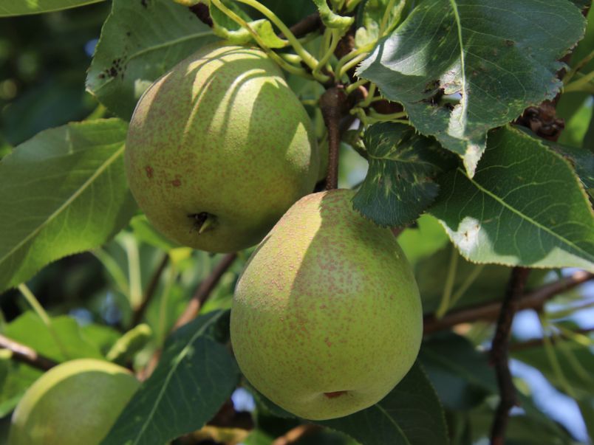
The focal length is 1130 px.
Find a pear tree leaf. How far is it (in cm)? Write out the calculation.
Pixel: (400, 173)
Endpoints: (383, 225), (414, 128)
Span in the image = √((414 − 383)² + (225 − 128)²) = 102 px
Physical span ≈ 3.3 cm
Depth = focal length × physical span ÷ span in the image = 1130 × 3.3 ÷ 102 = 36.6 cm
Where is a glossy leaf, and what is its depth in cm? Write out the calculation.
Pixel: (63, 339)
Endpoints: (5, 329), (110, 344)
Span in the image = √((110 − 5)² + (344 − 329)²) = 106 px
Physical span ≈ 5.2 cm
Depth = focal length × physical span ÷ span in the image = 1130 × 5.2 ÷ 106 = 55.4 cm
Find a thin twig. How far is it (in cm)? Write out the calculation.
Pixel: (333, 128)
Endpoints: (332, 189), (333, 86)
Span in the image = √((333 − 332)² + (189 − 86)²) = 103 px
Physical span ≈ 3.6 cm
Depth = focal length × physical span ÷ span in the image = 1130 × 3.6 ÷ 103 = 39.5 cm
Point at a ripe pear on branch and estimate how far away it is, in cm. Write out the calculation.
Pixel: (326, 311)
Endpoints: (319, 418), (337, 190)
Span in the image = √((337 − 319)² + (418 − 190)²) = 229 px
Physical span ≈ 7.0 cm
Depth = focal length × physical span ÷ span in the image = 1130 × 7.0 ÷ 229 = 34.5 cm
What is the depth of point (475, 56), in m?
0.37
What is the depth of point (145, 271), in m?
0.71
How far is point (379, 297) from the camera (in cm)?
34.3
